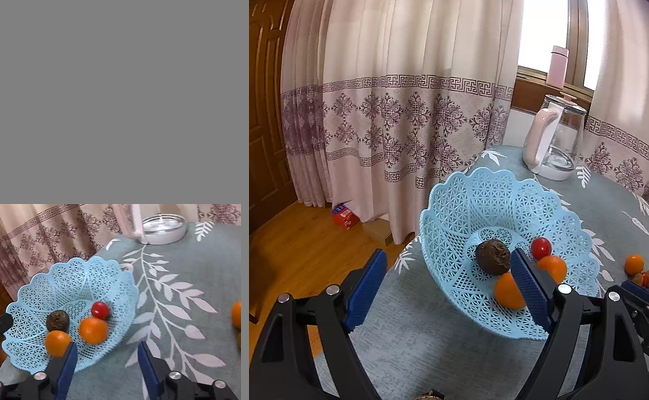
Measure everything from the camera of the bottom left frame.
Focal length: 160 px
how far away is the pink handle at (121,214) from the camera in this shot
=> It's roughly 31.7 centimetres from the lens.
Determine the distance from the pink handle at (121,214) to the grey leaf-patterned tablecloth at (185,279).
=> That's roughly 20.2 centimetres.
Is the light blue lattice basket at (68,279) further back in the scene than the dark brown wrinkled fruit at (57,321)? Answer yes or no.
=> yes
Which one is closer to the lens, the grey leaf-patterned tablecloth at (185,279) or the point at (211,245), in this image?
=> The grey leaf-patterned tablecloth at (185,279) is in front.
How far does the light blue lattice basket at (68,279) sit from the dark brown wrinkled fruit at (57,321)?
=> That's roughly 9.6 centimetres.
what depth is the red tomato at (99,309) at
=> 22.4 centimetres or so.
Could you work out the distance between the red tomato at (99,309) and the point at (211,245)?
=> ~29.7 centimetres
